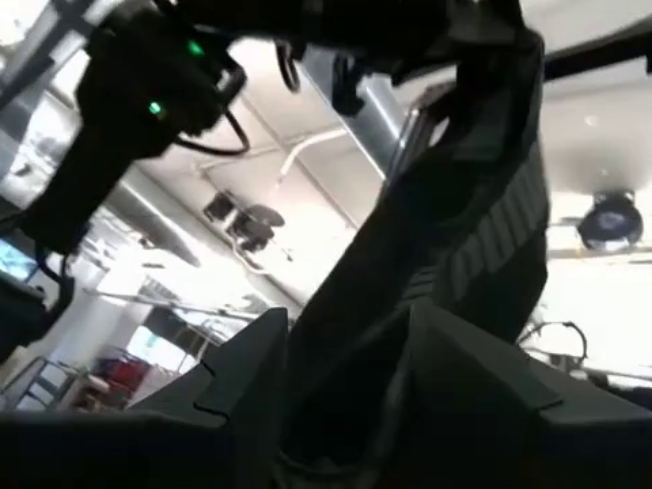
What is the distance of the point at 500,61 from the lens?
0.927ft

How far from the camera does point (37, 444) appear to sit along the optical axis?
3.3 cm

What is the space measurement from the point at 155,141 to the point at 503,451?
0.834 ft

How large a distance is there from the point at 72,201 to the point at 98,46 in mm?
110

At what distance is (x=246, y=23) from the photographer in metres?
0.237

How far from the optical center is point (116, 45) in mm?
232

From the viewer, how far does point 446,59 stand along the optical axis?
0.271m

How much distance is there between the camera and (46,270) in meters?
0.337

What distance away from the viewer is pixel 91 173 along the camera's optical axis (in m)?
0.277

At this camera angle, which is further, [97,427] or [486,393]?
[486,393]

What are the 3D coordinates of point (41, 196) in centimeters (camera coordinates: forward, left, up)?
(30.0, 20.2, 3.4)

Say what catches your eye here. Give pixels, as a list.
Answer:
- dark fabric (463, 245)

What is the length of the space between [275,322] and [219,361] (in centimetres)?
2.1

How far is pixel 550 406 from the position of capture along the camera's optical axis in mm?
60

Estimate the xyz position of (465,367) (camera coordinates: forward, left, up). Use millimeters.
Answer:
(77, -24, -21)

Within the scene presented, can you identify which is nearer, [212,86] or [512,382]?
[512,382]

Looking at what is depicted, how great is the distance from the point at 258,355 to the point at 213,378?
0.012 metres

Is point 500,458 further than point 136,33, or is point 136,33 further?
point 136,33
